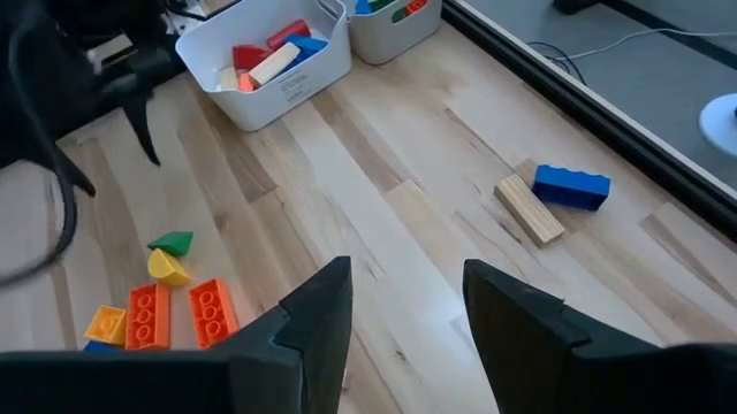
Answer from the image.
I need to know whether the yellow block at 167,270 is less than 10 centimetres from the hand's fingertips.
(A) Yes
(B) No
(B)
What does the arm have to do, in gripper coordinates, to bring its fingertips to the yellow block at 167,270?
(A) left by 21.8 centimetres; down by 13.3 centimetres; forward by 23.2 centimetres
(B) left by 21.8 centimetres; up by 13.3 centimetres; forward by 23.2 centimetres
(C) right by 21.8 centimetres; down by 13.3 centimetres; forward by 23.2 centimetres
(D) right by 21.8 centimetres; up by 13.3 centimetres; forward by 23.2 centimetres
(A)
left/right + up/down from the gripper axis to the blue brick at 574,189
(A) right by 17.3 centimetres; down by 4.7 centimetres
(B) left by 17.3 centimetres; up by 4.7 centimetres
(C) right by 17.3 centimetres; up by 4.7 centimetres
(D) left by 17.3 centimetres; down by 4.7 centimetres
(A)
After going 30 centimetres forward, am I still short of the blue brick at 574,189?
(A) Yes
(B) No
(B)
